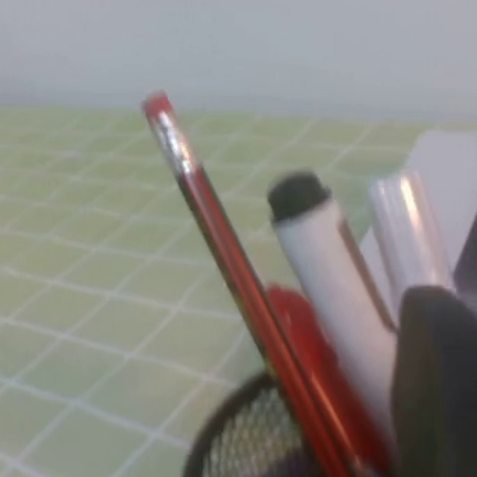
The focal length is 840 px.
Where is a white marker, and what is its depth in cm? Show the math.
Pixel: (309, 223)
Edge pixels: (319, 319), (377, 293)
Span in the image = √((377 - 319)² + (319 - 293)²) = 64 px
Actual span ≈ 1.5 cm
Depth = focal length · actual span / span in the image = 840 · 1.5 / 64 = 19.7 cm
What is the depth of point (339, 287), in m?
0.20
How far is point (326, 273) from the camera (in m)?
0.20
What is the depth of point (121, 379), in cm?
40.1
